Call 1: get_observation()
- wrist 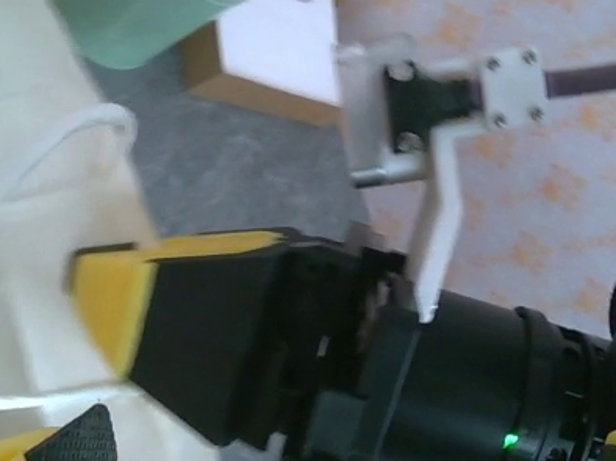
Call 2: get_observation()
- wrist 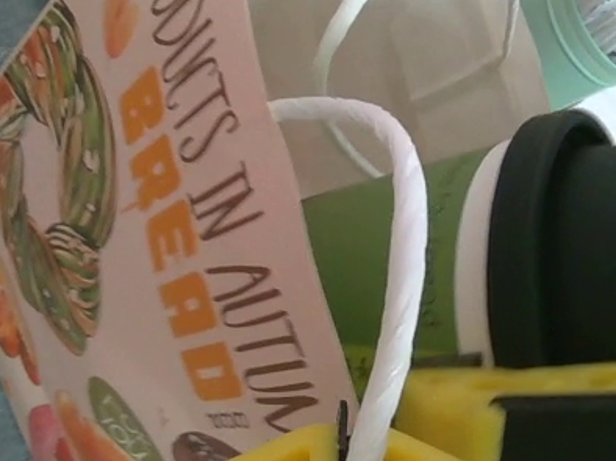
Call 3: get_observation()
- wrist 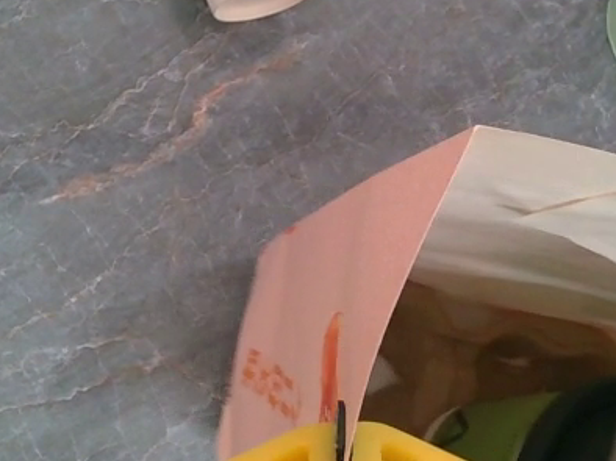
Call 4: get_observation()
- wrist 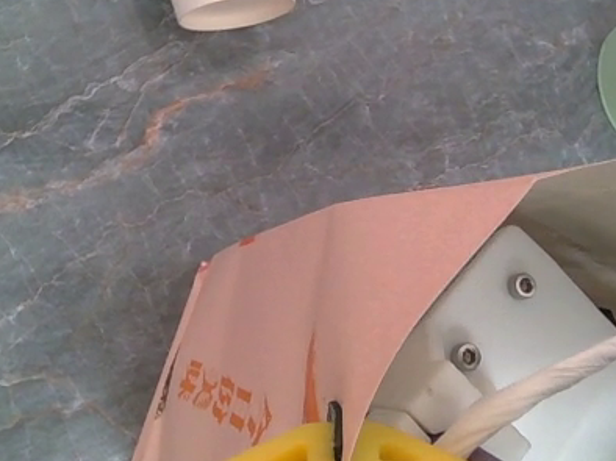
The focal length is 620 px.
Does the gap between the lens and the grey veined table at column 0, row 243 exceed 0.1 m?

yes

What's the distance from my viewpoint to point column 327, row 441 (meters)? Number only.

0.083

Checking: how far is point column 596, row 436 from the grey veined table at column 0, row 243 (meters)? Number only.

0.264

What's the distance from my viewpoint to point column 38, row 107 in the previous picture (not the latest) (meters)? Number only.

0.335

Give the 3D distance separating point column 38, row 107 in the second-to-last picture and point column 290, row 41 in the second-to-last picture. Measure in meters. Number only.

0.152

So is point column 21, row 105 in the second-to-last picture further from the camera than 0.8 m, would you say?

no

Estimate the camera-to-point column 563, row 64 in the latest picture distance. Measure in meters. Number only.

0.436

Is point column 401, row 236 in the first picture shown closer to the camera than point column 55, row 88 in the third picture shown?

no

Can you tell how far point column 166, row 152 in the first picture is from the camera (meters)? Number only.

0.564

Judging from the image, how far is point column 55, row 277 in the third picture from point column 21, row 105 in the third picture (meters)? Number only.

0.094

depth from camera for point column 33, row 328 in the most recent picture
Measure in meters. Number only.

0.297

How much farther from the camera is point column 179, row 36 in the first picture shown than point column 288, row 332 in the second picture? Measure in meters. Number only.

0.398

